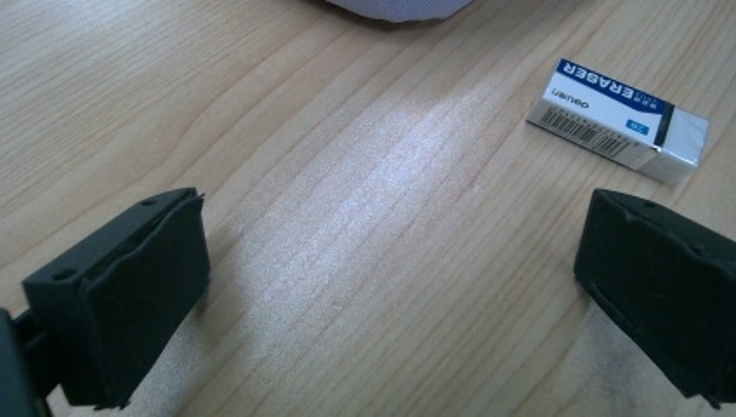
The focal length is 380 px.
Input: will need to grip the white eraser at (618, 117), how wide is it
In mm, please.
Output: Somewhere near 20 mm.
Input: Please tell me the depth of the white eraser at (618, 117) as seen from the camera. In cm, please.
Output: It's roughly 10.1 cm from the lens.
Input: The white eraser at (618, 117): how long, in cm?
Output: Somewhere around 4.3 cm.
